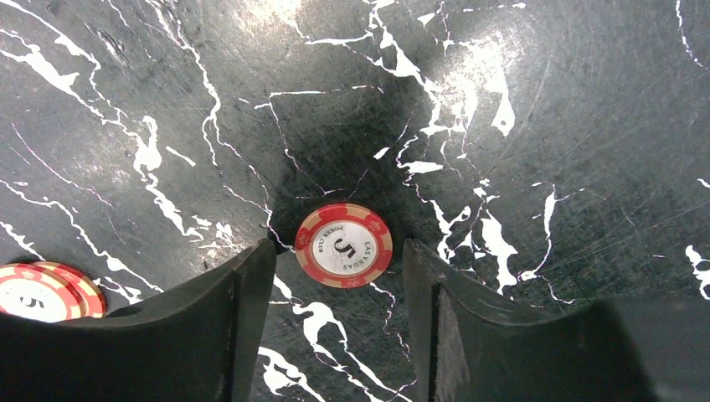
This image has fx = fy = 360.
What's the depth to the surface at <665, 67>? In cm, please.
approximately 12.0 centimetres
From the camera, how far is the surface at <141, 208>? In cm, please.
approximately 14.4 centimetres
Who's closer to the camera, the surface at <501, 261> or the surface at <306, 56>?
the surface at <306, 56>
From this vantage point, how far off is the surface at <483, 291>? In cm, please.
approximately 9.0 centimetres
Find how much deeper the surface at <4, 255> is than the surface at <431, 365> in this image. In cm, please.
approximately 6.1 centimetres
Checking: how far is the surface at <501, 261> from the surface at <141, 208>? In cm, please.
approximately 15.0 centimetres
